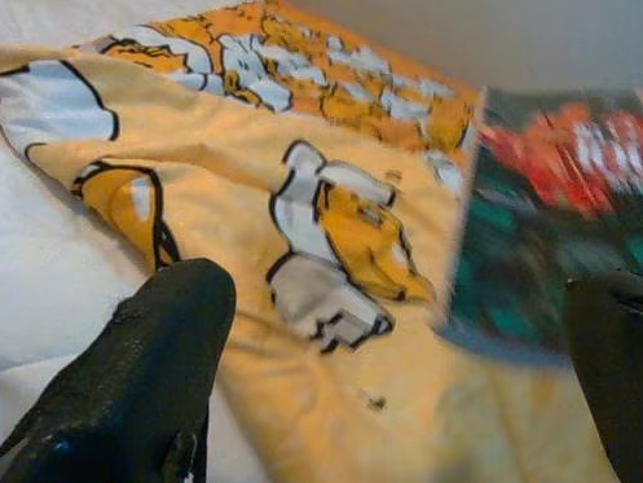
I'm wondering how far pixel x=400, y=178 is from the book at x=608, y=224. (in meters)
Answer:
Approx. 0.394 m
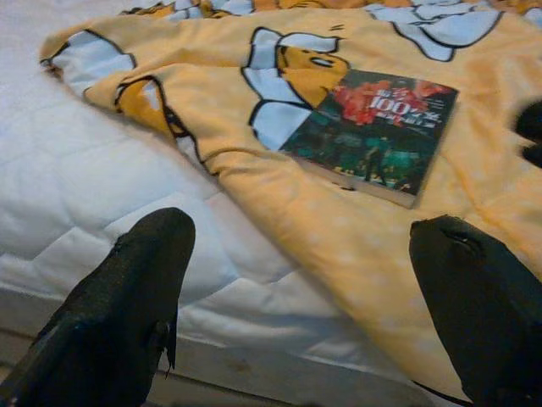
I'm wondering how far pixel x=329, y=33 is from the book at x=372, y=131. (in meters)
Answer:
Approx. 0.240 m
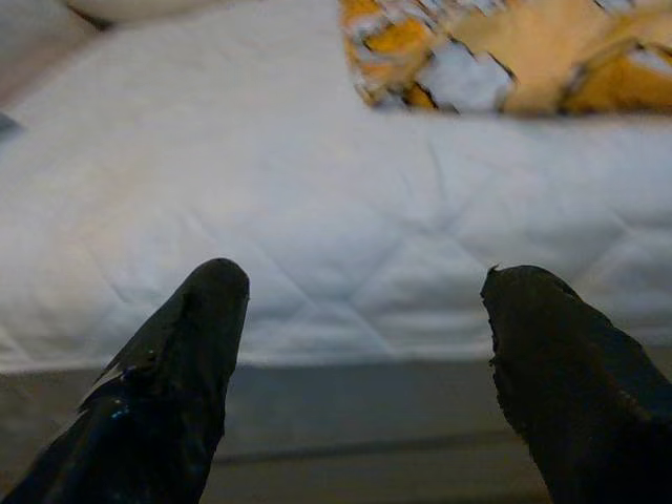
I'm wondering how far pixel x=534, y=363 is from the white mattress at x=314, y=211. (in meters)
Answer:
Approx. 0.342 m
